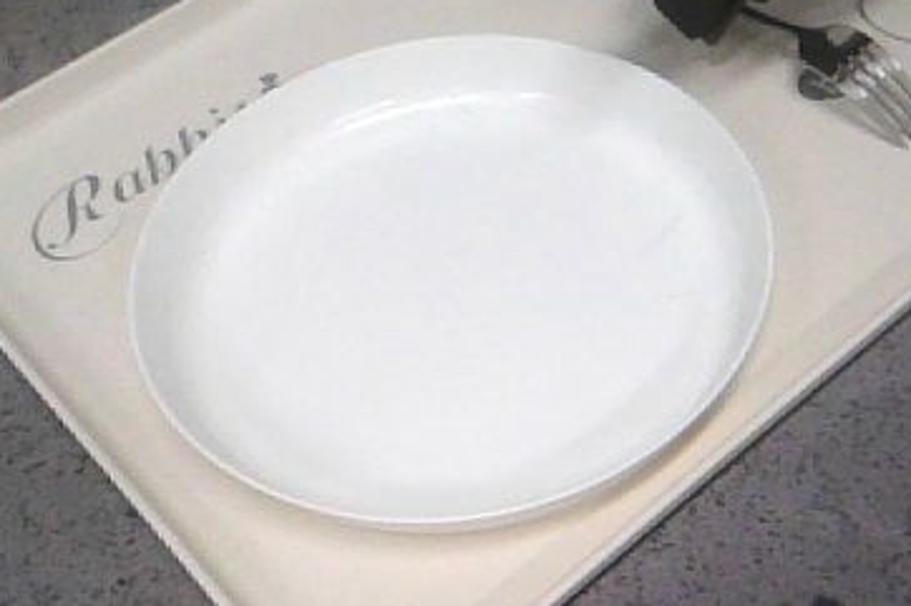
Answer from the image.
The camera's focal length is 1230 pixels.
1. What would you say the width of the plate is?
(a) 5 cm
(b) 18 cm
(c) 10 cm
b
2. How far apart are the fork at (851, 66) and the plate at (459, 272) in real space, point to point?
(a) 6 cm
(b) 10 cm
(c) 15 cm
c
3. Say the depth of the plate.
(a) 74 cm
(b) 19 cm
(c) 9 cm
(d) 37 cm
d
